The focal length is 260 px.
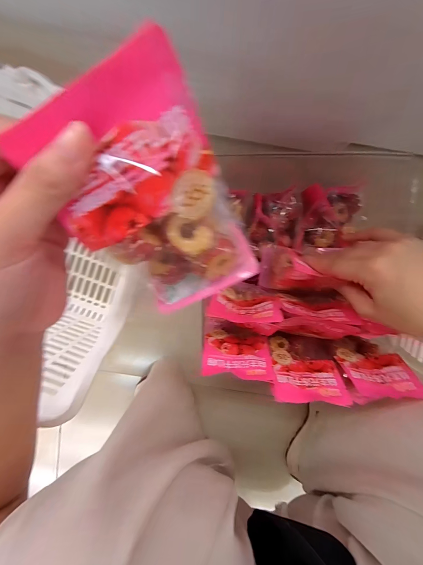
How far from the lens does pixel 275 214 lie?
383 millimetres

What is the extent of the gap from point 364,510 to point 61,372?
14.23 inches

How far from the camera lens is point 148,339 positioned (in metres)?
0.511

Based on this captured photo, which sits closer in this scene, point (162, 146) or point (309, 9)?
point (162, 146)

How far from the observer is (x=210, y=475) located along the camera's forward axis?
221 millimetres

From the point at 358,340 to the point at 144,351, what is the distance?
0.371 metres

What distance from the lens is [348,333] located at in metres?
0.282

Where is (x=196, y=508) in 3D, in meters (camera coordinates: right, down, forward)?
(-0.010, 0.143, 0.162)

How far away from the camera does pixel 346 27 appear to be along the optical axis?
1.355 ft

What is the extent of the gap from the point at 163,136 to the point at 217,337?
0.835 feet

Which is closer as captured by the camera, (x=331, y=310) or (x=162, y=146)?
(x=162, y=146)

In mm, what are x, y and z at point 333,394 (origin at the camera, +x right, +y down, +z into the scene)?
(132, 120, 279)

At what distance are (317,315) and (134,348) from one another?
352mm

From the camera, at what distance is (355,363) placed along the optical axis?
0.312m

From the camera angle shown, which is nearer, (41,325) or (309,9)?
(41,325)

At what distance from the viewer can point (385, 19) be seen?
0.386 meters

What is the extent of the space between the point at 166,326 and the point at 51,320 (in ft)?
1.230

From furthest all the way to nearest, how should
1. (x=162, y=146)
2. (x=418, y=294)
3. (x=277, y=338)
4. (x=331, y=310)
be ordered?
(x=277, y=338) → (x=331, y=310) → (x=418, y=294) → (x=162, y=146)

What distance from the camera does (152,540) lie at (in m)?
0.128

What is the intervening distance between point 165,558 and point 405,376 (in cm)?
29.5

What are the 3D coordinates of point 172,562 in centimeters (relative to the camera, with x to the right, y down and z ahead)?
(-1.9, 13.6, 12.3)

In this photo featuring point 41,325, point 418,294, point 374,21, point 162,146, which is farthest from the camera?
point 374,21

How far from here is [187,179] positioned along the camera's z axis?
12.7 centimetres
